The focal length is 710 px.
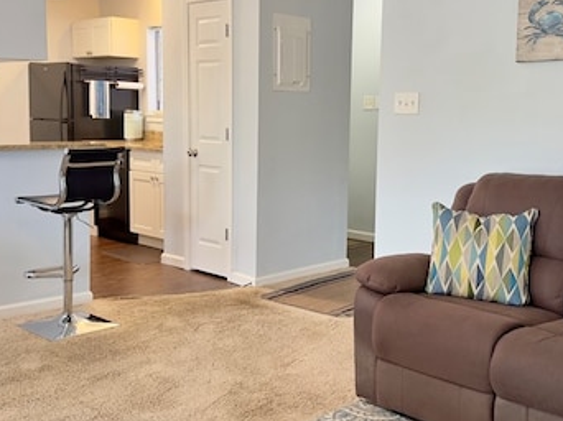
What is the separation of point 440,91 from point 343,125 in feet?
5.58

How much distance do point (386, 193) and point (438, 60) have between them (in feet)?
2.75

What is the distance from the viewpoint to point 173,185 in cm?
558

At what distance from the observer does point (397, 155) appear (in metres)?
4.12

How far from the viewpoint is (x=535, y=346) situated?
2.46 meters

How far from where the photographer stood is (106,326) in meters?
4.08

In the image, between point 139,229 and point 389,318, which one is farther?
point 139,229

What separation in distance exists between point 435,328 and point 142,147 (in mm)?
4127

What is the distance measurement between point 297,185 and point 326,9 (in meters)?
1.35

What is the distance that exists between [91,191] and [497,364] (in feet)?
7.65

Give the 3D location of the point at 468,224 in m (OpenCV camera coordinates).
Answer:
(0.80, 0.06, 3.04)

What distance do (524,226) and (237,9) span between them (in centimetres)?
281

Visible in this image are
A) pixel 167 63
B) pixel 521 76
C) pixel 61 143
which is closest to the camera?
pixel 521 76

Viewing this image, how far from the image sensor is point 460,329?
266 centimetres

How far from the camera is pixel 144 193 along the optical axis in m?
6.33

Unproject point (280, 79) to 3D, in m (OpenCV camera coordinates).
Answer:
(0.00, -0.93, 5.03)

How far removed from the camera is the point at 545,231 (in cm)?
302

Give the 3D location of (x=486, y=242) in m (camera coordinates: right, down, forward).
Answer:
(0.86, 0.13, 2.97)

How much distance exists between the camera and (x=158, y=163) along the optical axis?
623cm

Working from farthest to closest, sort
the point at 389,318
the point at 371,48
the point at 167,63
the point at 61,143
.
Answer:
1. the point at 371,48
2. the point at 167,63
3. the point at 61,143
4. the point at 389,318

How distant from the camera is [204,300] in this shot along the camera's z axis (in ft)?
15.3

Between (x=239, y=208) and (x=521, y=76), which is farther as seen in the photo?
(x=239, y=208)

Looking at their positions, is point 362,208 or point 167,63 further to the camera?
point 362,208
